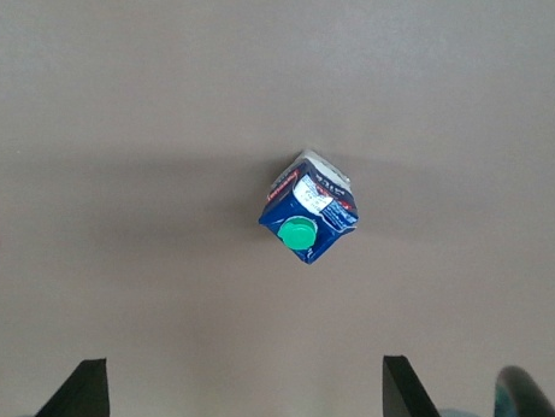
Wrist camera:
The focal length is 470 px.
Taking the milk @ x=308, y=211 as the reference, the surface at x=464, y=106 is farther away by 0.16 meters.
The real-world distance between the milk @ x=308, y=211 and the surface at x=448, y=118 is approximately 0.28 meters.
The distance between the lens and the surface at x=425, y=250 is 0.63 meters.
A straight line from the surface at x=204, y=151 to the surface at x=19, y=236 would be 0.30 meters long.
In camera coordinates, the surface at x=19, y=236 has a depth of 0.66 meters.
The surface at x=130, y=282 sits 0.67 meters from the camera.
